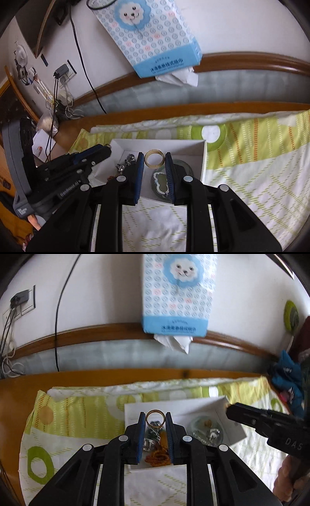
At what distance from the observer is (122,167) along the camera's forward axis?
219mm

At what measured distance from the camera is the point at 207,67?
23.2 centimetres

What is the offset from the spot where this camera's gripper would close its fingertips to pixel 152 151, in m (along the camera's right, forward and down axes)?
(-0.003, 0.006, -0.009)

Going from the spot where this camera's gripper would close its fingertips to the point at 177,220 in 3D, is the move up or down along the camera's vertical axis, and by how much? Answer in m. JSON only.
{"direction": "down", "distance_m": 0.098}

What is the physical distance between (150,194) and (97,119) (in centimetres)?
41.6

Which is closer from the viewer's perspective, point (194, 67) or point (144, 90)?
point (194, 67)

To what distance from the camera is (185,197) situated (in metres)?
0.065

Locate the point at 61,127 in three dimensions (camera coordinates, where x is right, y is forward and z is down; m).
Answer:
(-0.726, 0.734, 0.006)

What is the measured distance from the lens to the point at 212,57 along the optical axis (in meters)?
0.214

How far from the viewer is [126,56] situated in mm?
233

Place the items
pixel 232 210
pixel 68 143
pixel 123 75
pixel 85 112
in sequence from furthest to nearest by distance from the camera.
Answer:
pixel 85 112
pixel 68 143
pixel 123 75
pixel 232 210

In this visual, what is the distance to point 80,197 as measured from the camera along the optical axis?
0.055 metres

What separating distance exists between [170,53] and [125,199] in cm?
23.8

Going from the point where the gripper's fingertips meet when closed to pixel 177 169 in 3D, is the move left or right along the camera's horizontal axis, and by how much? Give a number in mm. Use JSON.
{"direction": "right", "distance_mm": 18}

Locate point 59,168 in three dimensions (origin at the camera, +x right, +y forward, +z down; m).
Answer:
(-0.146, 0.134, 0.064)

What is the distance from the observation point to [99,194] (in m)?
0.067

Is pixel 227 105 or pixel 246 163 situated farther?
pixel 227 105

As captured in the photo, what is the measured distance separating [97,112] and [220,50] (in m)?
0.594

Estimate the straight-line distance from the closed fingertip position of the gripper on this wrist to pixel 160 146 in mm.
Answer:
78

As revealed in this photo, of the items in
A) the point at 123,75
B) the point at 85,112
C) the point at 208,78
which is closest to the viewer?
the point at 208,78

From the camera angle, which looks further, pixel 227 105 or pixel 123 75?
pixel 123 75

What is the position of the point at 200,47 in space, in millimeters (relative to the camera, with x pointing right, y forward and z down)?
(113, 227, -193)

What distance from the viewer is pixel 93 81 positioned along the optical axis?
43.6cm

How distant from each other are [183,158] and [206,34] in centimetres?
28.3

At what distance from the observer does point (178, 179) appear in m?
0.081

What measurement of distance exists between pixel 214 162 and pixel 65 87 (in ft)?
2.461
